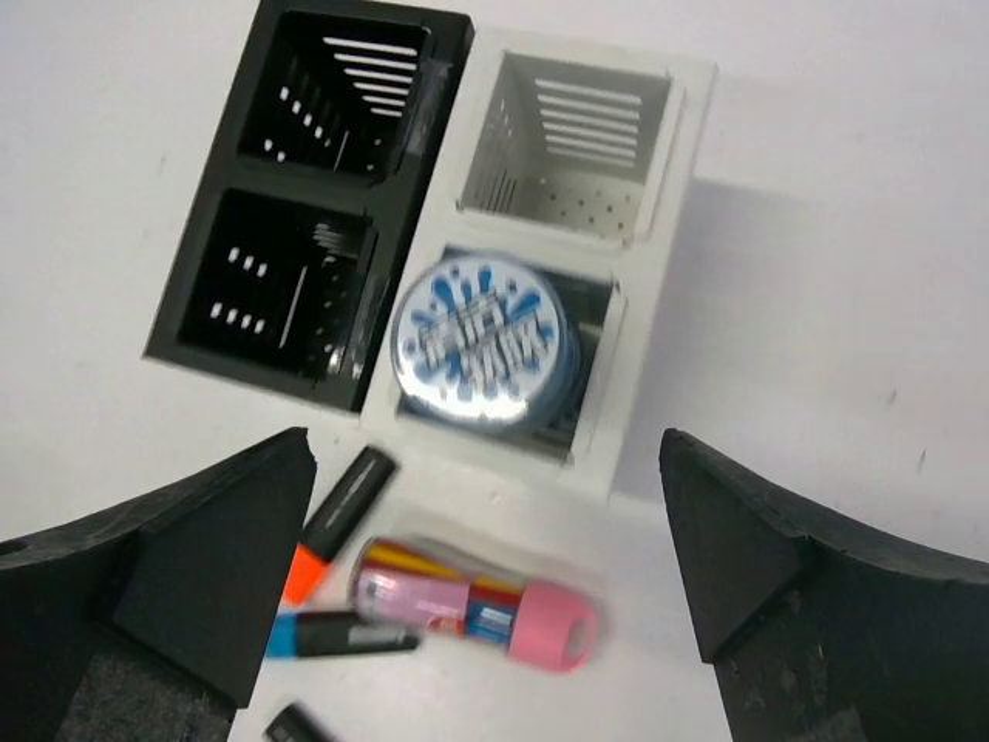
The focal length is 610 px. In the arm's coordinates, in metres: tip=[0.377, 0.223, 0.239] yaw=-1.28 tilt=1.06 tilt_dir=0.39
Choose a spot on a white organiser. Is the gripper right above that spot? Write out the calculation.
White organiser: at (564, 166)
Spot straight below the gripper: (537, 457)
Error right in the picture ≈ 0.004 m
Error up in the picture ≈ 0.172 m
Picture right, in the arm's axes = (cos(yaw), sin(yaw)) = (cos(-1.28), sin(-1.28)) = (0.287, -0.958)
Picture up, in the arm's axes = (-sin(yaw), cos(yaw)) = (0.958, 0.287)
Move = error right × picture right + error up × picture up = 0.004 × (0.287, -0.958) + 0.172 × (0.958, 0.287) = (0.166, 0.046) m
Target = tip + move = (0.377, 0.223) + (0.166, 0.046) = (0.543, 0.269) m
Distance to move = √(0.166² + 0.046²) = 0.172 m
Lined up (within 0.02 m)? 0.172 ≥ 0.02, so no
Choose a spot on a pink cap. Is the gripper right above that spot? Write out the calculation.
Pink cap: at (553, 626)
Spot straight below the gripper: (537, 457)
Error right in the picture ≈ -0.005 m, after correcting for the viewing angle (in raw pixels, the point is right of the landing spot)
Error up in the picture ≈ -0.084 m
Picture right, in the arm's axes = (cos(yaw), sin(yaw)) = (cos(-1.28), sin(-1.28)) = (0.287, -0.958)
Picture up, in the arm's axes = (-sin(yaw), cos(yaw)) = (0.958, 0.287)
Move = error right × picture right + error up × picture up = -0.005 × (0.287, -0.958) + (-0.084) × (0.958, 0.287) = (-0.082, -0.019) m
Target = tip + move = (0.377, 0.223) + (-0.082, -0.019) = (0.295, 0.204) m
Distance to move = √((-0.082)² + (-0.019)²) = 0.084 m
Lined up (within 0.02 m)? 0.084 ≥ 0.02, so no
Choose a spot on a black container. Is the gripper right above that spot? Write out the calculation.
Black container: at (300, 228)
Spot straight below the gripper: (537, 457)
Error right in the picture ≈ -0.127 m
Error up in the picture ≈ 0.118 m
Picture right, in the arm's axes = (cos(yaw), sin(yaw)) = (cos(-1.28), sin(-1.28)) = (0.287, -0.958)
Picture up, in the arm's axes = (-sin(yaw), cos(yaw)) = (0.958, 0.287)
Move = error right × picture right + error up × picture up = -0.127 × (0.287, -0.958) + 0.118 × (0.958, 0.287) = (0.077, 0.156) m
Target = tip + move = (0.377, 0.223) + (0.077, 0.156) = (0.454, 0.379) m
Distance to move = √(0.077² + 0.156²) = 0.174 m
Lined up (within 0.02 m)? 0.174 ≥ 0.02, so no
